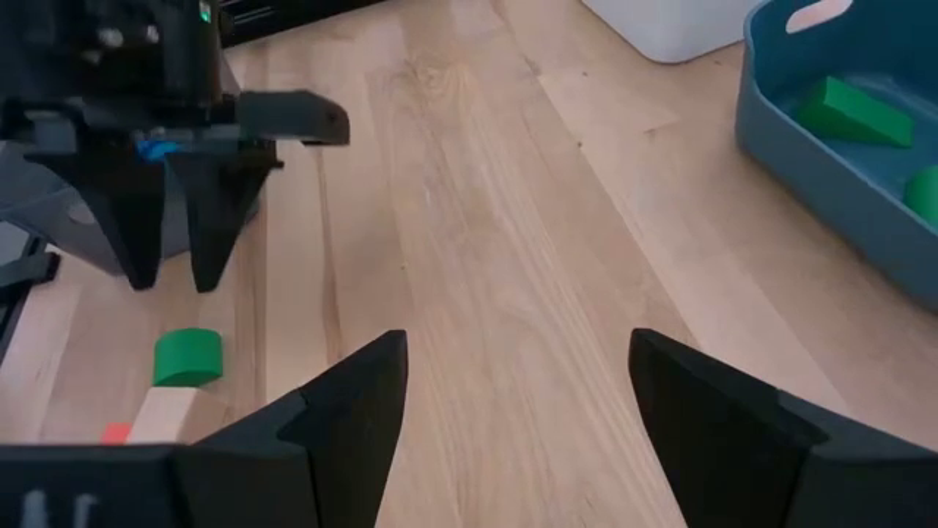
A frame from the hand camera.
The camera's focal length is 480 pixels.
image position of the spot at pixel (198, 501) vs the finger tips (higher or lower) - lower
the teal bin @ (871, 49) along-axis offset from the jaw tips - 0.239 meters
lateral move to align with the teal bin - 0.247 meters right
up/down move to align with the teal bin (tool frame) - 0.080 meters up
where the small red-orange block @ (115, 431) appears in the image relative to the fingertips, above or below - below
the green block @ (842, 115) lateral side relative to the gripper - right
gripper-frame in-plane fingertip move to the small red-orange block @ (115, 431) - 0.202 meters left, then 0.116 meters down
